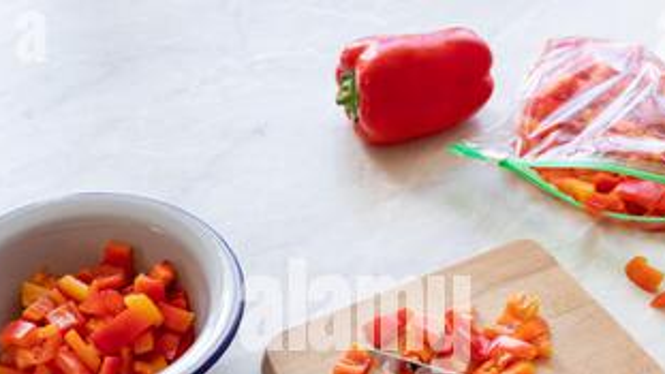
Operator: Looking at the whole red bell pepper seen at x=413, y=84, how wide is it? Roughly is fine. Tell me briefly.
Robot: Close to 7 cm.
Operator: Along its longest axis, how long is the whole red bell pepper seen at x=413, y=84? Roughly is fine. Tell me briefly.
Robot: Best guess, 11 cm.
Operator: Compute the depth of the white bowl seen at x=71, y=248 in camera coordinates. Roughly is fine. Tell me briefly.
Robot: 112 cm, roughly.
